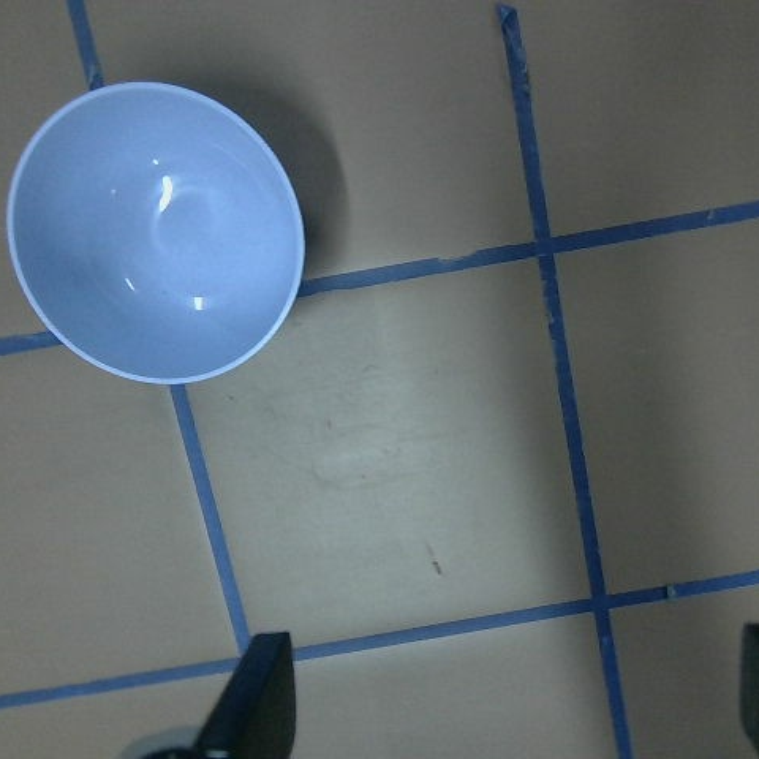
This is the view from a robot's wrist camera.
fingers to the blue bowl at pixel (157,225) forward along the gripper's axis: 277 millimetres
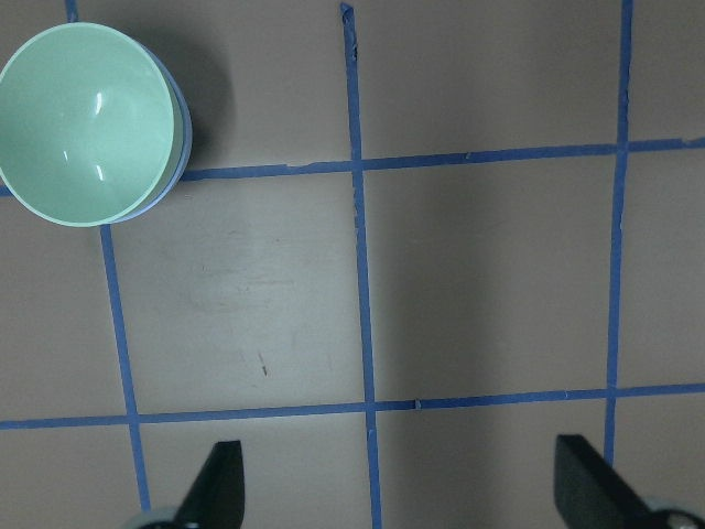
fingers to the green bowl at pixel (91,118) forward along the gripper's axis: 300 millimetres
